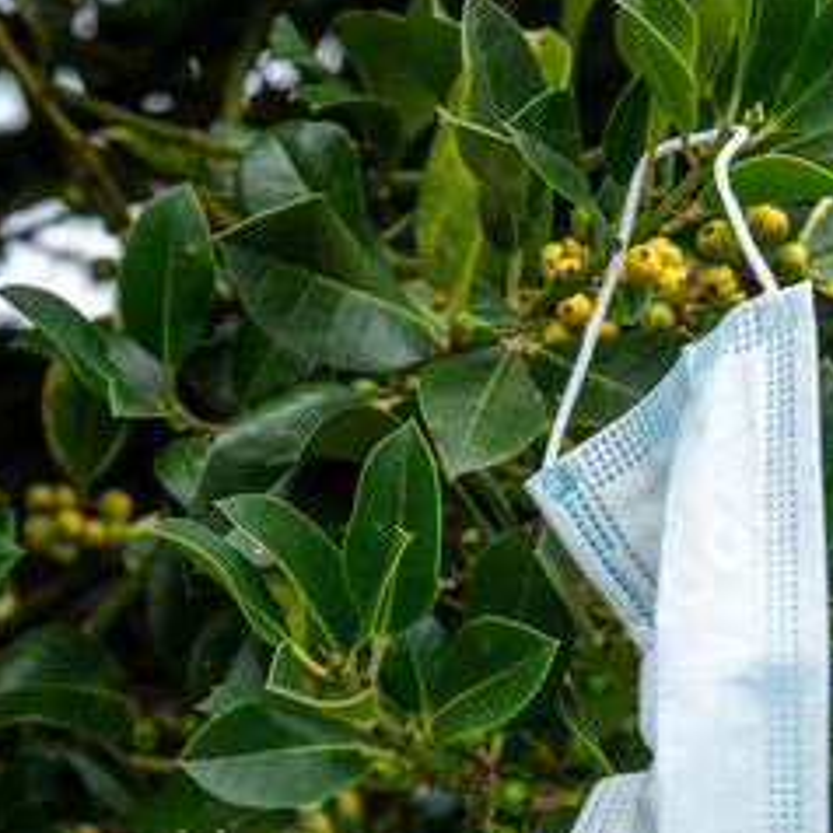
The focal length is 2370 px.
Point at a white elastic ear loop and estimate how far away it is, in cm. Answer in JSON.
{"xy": [621, 257], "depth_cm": 45.8}
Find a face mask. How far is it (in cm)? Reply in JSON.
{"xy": [722, 740], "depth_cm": 44.0}
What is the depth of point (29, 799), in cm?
57.0
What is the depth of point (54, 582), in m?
0.636
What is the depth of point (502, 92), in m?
0.474
